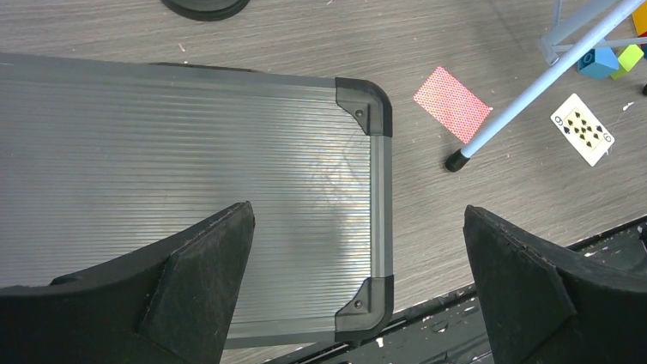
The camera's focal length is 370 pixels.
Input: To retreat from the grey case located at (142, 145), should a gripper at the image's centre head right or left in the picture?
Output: Right
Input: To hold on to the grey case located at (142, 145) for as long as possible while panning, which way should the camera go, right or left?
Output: Left
